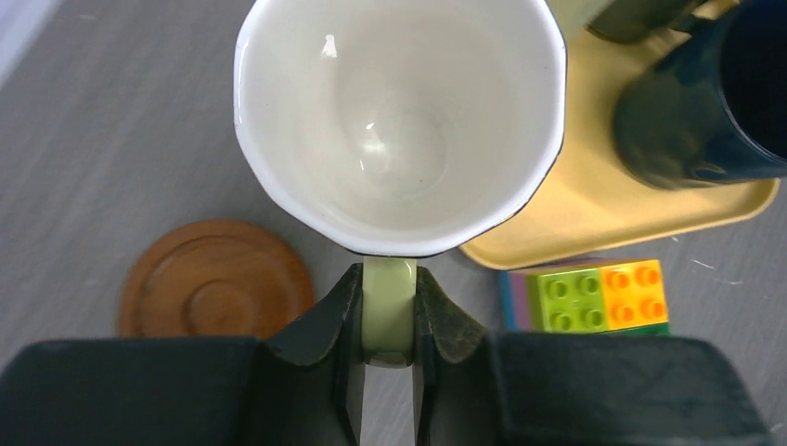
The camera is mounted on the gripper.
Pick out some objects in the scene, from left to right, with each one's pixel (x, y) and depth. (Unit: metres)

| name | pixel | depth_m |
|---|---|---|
| brown wooden coaster | [210, 277] | 0.226 |
| colorful toy brick | [586, 295] | 0.195 |
| yellow tray | [588, 202] | 0.256 |
| dark blue mug | [713, 111] | 0.182 |

